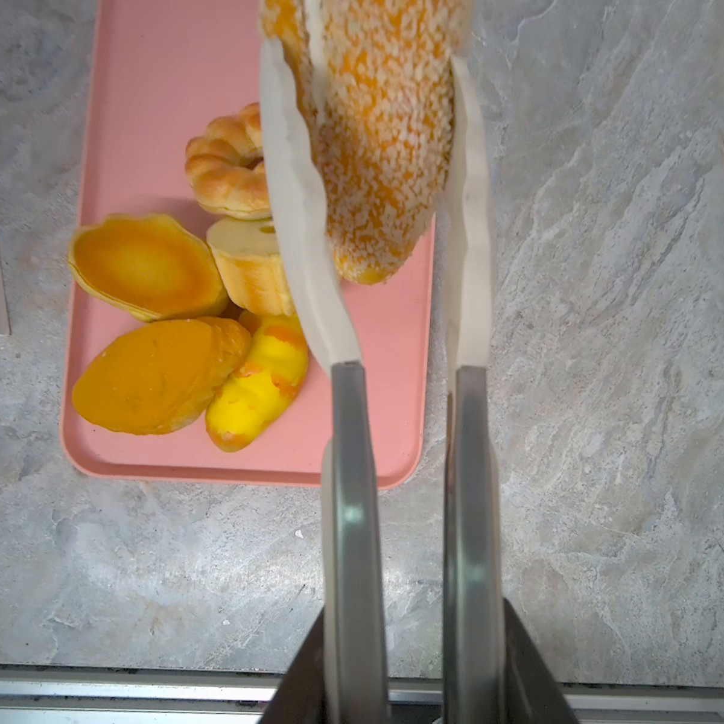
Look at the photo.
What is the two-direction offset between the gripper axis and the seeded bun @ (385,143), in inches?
The gripper should go 0.3 inches to the left and 3.7 inches up.
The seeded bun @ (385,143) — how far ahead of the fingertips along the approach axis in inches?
Still 2.5 inches.
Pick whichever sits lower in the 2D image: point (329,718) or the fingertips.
Point (329,718) is lower in the 2D image.
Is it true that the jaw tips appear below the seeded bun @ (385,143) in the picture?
Yes.
